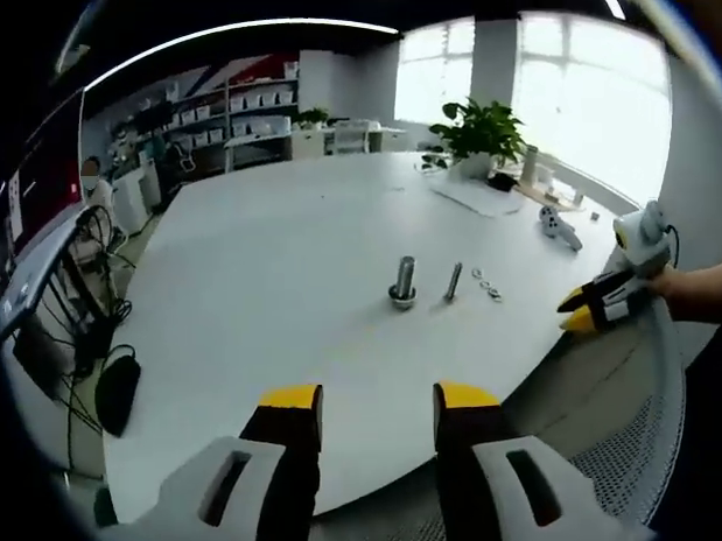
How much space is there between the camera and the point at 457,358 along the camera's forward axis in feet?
0.819

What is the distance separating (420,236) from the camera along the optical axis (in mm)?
476

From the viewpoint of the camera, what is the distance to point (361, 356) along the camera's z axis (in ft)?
0.841

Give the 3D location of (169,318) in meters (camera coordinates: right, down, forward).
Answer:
(-0.285, 0.069, 0.279)

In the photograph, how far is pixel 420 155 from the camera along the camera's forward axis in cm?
124.6

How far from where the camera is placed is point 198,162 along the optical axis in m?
3.422

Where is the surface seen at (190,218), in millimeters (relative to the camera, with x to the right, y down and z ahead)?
(-477, -147, 559)

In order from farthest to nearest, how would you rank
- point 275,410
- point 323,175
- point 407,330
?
1. point 323,175
2. point 407,330
3. point 275,410

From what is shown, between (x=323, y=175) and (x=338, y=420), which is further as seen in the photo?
(x=323, y=175)

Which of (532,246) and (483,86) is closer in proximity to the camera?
(532,246)

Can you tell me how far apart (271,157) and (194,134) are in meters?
1.820

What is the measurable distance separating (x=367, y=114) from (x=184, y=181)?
3.518 m

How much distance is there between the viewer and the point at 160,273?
36.3 cm

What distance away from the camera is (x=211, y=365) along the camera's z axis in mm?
232

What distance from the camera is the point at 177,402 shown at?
185 mm

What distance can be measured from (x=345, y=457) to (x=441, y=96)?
4.633 m

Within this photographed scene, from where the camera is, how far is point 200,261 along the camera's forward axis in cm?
39.3

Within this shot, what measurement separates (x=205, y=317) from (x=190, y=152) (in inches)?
186.82

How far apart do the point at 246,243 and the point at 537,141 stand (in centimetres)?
285.5

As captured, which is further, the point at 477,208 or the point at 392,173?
the point at 392,173

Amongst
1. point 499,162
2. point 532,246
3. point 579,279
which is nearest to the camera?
point 579,279

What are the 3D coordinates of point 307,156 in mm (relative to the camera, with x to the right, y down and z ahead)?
(-662, -1381, 2730)

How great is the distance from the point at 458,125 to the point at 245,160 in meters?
3.611
